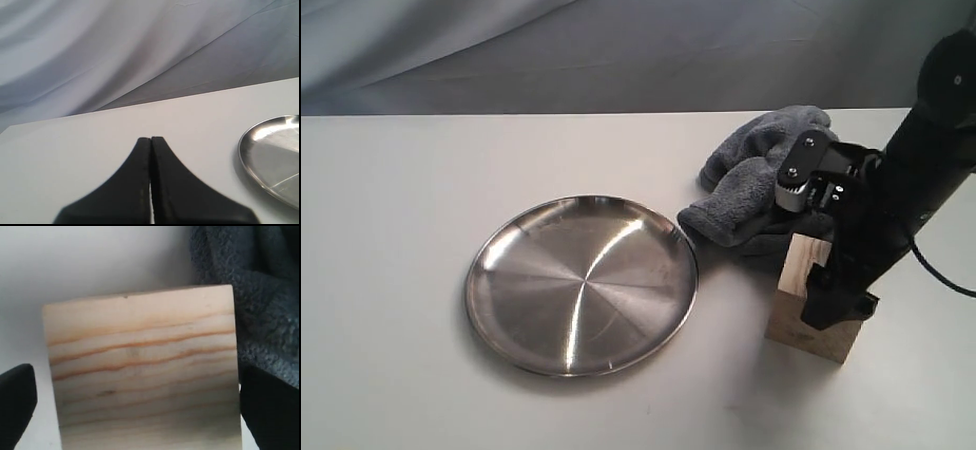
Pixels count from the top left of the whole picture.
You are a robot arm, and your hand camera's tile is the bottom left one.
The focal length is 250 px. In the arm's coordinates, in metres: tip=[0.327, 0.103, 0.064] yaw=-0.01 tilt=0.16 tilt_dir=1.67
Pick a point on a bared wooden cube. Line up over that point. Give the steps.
Bared wooden cube: at (140, 367)
Going straight down, the gripper lands at: (138, 396)
Offset right in the picture ≈ 0.001 m
Offset up in the picture ≈ 0.019 m
Picture right, in the arm's axes = (cos(yaw), sin(yaw)) = (cos(-0.01), sin(-0.01)) = (1.000, -0.010)
Picture up, in the arm's axes = (-sin(yaw), cos(yaw)) = (0.010, 1.000)
Move = offset right · picture right + offset up · picture up = 0.001 · (1.000, -0.010) + 0.019 · (0.010, 1.000) = (0.001, 0.019) m
Goal = tip + move = (0.327, 0.103) + (0.001, 0.019) = (0.328, 0.122) m
Distance to move = √(0.001² + 0.019²) = 0.019 m
Lined up already (within 0.02 m)? 0.019 < 0.02, so yes
